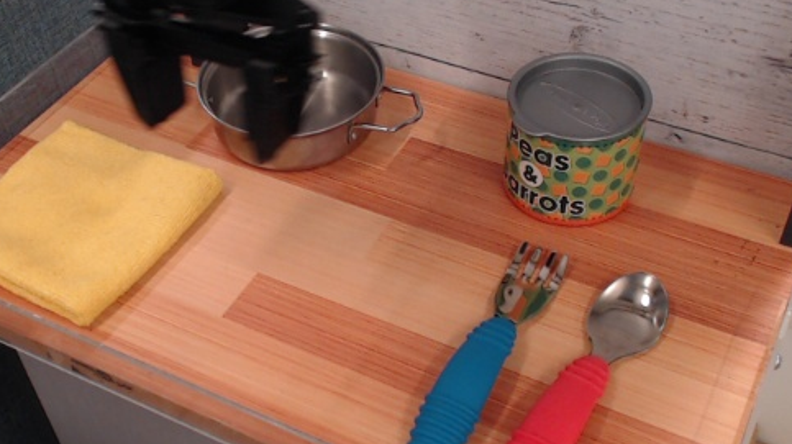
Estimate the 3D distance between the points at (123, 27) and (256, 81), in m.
0.062
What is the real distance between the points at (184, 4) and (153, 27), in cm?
3.1
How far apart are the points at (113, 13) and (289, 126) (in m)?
0.081
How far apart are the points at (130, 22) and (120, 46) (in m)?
0.010
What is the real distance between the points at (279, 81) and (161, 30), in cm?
5.7
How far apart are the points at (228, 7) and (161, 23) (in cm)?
4.0
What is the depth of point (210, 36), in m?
0.384
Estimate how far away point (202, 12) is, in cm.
36.6
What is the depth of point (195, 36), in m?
0.385
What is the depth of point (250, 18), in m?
0.361
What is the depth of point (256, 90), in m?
0.375
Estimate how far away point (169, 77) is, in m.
0.421
